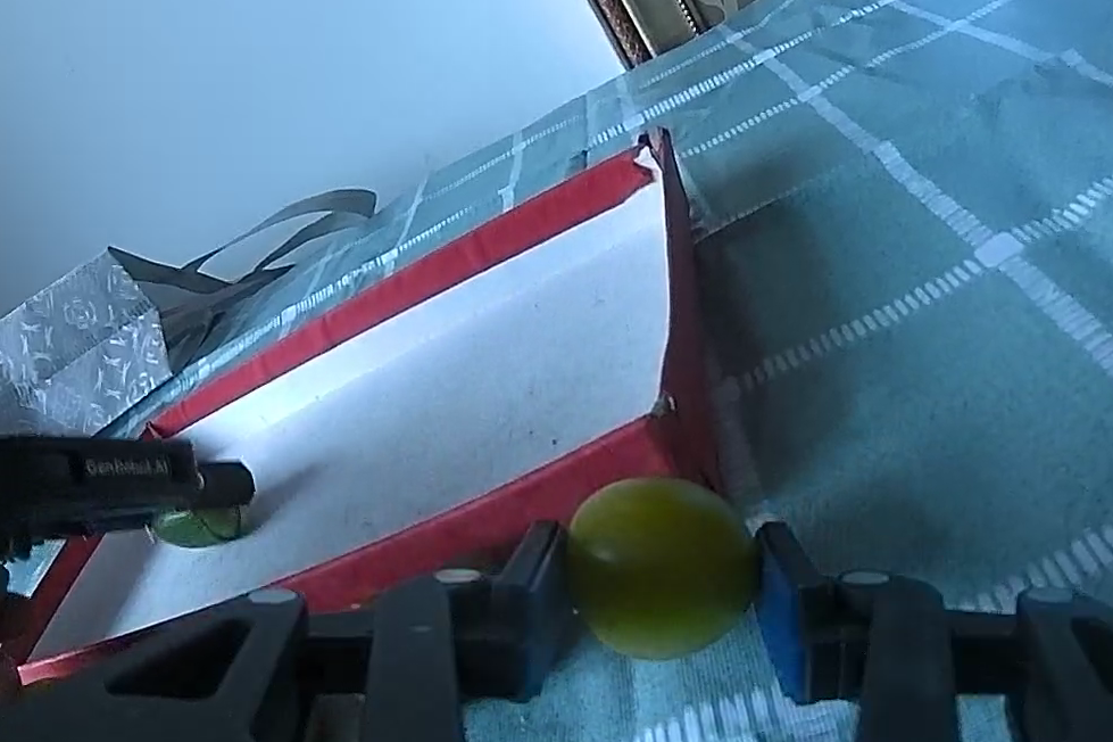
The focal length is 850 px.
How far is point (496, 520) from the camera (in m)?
0.186
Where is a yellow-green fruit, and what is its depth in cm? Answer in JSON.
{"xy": [661, 555], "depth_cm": 12.4}
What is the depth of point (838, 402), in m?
0.212
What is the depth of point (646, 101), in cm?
54.9
